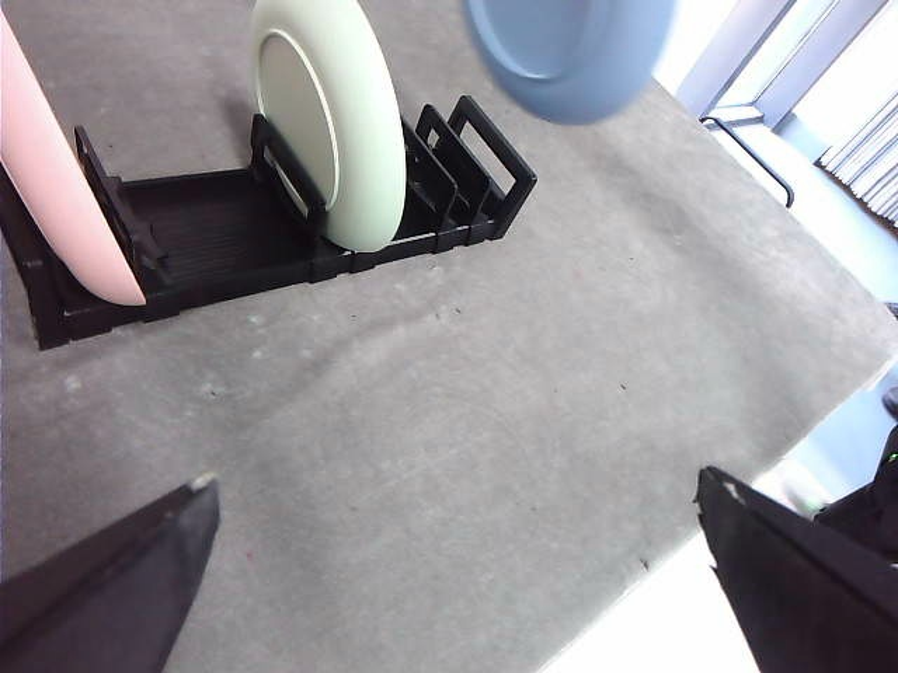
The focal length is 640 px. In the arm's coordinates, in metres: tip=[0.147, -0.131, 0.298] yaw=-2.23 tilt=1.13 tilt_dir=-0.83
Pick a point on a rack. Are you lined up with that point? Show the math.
Rack: at (211, 240)
Spot straight below the gripper: below the picture
Offset right in the picture: about -0.112 m
Offset up in the picture: about 0.327 m
Picture right, in the arm's axes = (cos(yaw), sin(yaw)) = (cos(-2.23), sin(-2.23)) = (-0.612, -0.790)
Picture up, in the arm's axes = (-sin(yaw), cos(yaw)) = (0.790, -0.612)
Move = offset right * picture right + offset up * picture up = -0.112 * (-0.612, -0.790) + 0.327 * (0.790, -0.612) = (0.327, -0.112) m
Goal = tip + move = (0.147, -0.131) + (0.327, -0.112) = (0.474, -0.243) m
Distance to move = sqrt(0.327^2 + (-0.112)^2) = 0.346 m
Lined up (within 0.02 m)? 0.346 >= 0.02, so no
